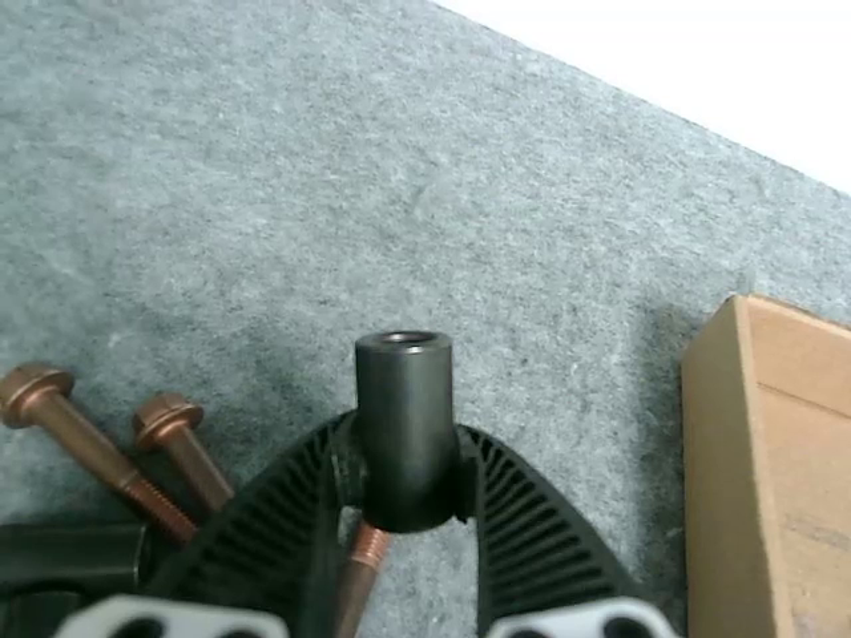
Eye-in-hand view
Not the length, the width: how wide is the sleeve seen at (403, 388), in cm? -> 2 cm
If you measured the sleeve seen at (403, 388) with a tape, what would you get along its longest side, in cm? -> 4 cm
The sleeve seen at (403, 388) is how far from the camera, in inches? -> 4 in
